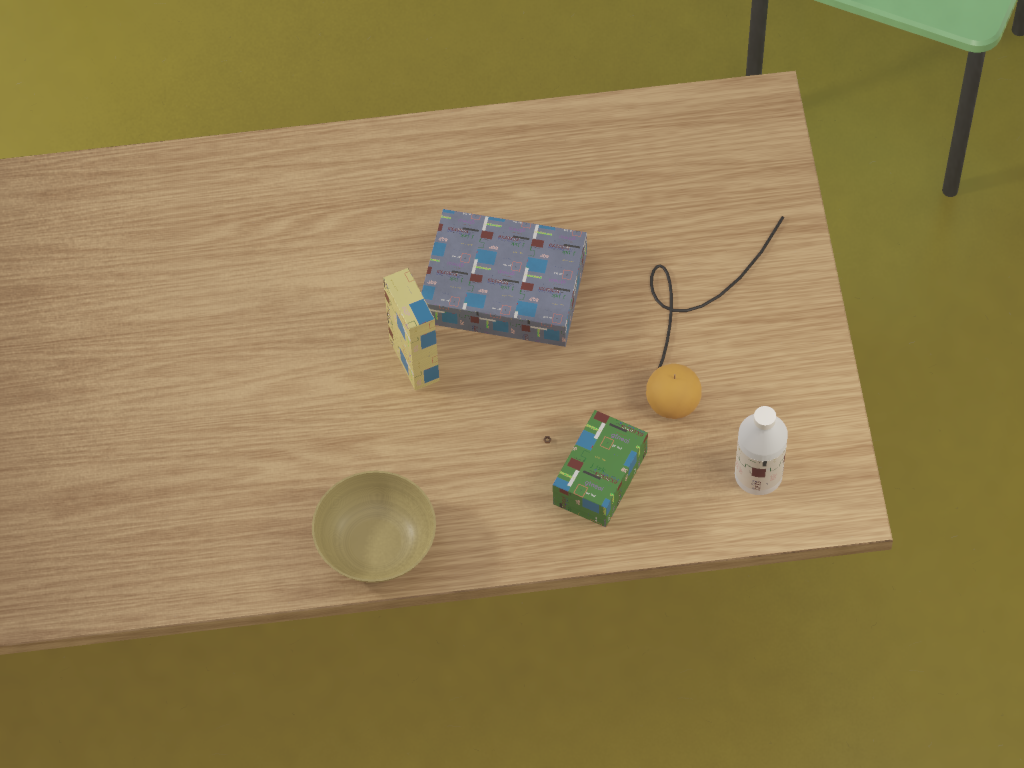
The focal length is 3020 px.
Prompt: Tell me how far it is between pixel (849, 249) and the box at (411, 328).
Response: around 1.32 m

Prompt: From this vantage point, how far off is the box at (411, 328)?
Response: around 4.19 m

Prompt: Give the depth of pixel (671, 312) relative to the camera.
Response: around 4.39 m

